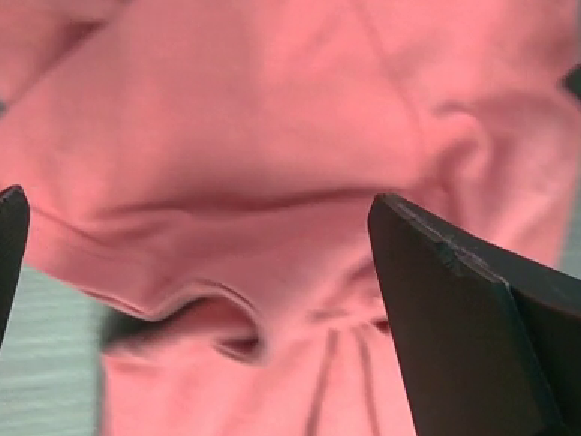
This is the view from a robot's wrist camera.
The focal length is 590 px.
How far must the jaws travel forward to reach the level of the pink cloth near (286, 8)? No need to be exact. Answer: It's 4 inches.
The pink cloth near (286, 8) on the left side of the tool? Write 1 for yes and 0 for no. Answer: 0
